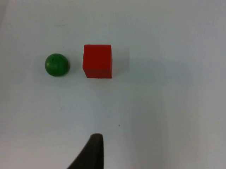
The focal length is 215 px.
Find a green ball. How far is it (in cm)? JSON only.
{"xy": [56, 64], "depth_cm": 38.8}
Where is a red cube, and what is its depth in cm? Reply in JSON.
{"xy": [97, 61], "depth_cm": 36.8}
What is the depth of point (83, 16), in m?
0.467
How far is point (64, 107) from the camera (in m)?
0.398
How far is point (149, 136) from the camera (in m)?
0.372
